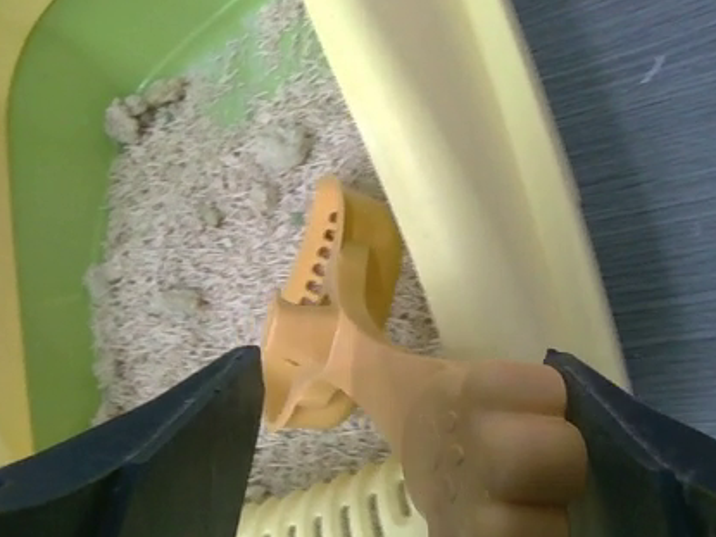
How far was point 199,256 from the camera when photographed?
1.191 ft

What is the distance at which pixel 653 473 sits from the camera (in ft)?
0.259

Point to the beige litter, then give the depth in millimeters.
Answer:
(195, 259), 363 millimeters

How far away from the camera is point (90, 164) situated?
40.7cm

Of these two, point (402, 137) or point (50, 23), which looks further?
point (50, 23)

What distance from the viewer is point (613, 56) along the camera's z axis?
0.273 metres

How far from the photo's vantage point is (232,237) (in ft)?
1.172

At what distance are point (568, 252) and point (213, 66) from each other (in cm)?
27.1

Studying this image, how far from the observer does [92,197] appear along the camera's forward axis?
1.321 ft

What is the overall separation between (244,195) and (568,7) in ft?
0.596

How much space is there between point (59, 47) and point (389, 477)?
30.7 centimetres

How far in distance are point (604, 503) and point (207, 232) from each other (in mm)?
295

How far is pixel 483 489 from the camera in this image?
0.122 meters

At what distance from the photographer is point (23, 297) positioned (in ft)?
1.158

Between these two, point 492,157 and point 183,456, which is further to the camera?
point 492,157

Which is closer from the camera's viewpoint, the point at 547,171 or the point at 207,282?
the point at 547,171

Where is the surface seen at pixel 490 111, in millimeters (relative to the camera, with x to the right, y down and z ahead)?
(41, -48, 206)

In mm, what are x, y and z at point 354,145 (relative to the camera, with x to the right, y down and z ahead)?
(-1, -59, 330)
